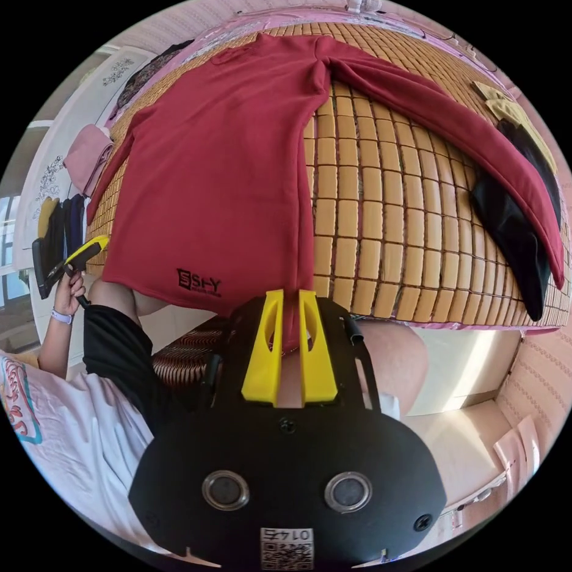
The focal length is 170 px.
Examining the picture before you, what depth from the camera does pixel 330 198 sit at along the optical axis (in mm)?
145

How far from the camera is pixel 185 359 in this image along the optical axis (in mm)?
273

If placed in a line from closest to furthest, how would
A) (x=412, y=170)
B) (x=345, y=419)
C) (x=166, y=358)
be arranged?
(x=345, y=419) < (x=412, y=170) < (x=166, y=358)

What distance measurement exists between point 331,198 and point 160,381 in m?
0.41

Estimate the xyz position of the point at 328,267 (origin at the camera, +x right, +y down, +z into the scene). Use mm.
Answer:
(38, -17, 153)

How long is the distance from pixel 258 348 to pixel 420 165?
21.6 centimetres

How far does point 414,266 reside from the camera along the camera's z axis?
0.13m

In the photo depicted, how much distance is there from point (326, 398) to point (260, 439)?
29 millimetres

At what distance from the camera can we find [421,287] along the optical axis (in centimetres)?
13.1

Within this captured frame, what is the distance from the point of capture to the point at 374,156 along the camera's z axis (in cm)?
12.6

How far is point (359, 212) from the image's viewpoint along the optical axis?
0.458 ft

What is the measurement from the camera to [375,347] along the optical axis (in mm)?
134

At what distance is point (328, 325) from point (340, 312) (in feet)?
0.04

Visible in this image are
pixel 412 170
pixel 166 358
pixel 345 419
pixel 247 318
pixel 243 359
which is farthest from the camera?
pixel 166 358

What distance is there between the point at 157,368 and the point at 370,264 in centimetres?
41.3

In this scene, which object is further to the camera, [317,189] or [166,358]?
[166,358]

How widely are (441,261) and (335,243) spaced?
0.11 meters

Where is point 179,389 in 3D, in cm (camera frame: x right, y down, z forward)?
(-18.2, 17.2, 22.2)

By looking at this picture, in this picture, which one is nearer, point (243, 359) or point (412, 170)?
point (243, 359)

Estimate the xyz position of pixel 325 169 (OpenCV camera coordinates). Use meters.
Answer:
(0.037, -0.113, 0.141)

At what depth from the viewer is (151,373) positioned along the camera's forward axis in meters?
0.26

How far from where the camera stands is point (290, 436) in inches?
1.55

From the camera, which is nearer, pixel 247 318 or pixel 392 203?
pixel 247 318
